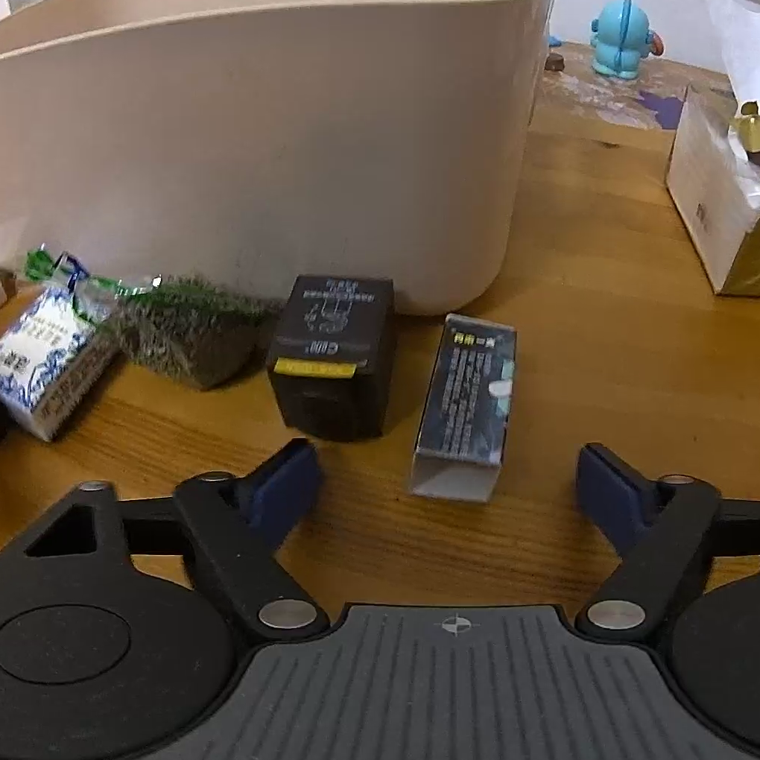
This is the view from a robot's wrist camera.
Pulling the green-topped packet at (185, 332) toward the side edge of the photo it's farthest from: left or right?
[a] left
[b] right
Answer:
b
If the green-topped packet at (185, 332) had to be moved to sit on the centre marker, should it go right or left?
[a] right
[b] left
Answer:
a
